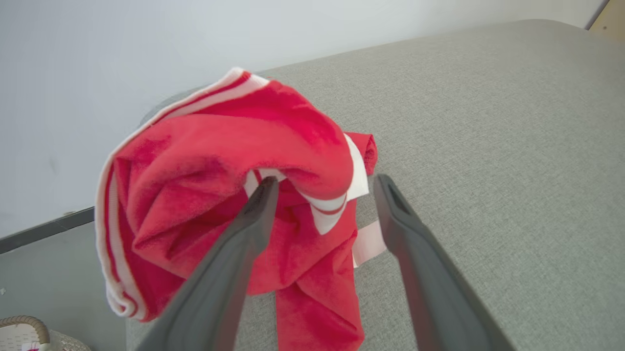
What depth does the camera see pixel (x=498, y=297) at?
Pixel (x=498, y=297) sits about 0.160 m away.
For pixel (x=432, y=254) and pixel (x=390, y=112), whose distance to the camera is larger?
Pixel (x=390, y=112).
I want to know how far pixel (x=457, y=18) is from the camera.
Somewhere near 0.541 m.
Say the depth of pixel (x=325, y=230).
The camera is 0.133 m from pixel (x=325, y=230).
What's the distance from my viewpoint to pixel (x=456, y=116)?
The depth is 0.275 m.
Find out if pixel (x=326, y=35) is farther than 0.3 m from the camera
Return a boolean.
True
